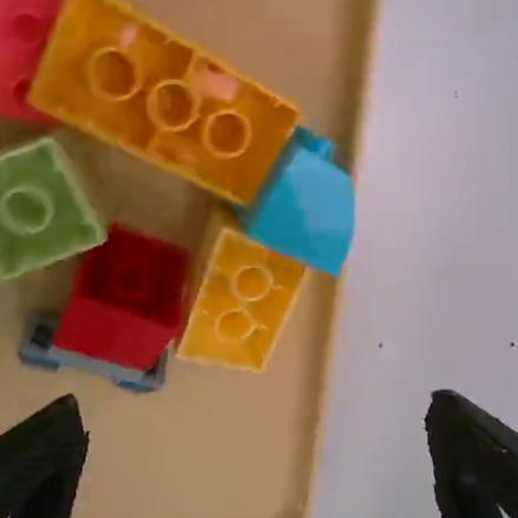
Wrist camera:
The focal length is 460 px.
### Check the distance from my fingertips to the hollow-bottomed yellow block at [118, 76]. Reply in plain English.
Around 0.091 metres to the hollow-bottomed yellow block at [118, 76].

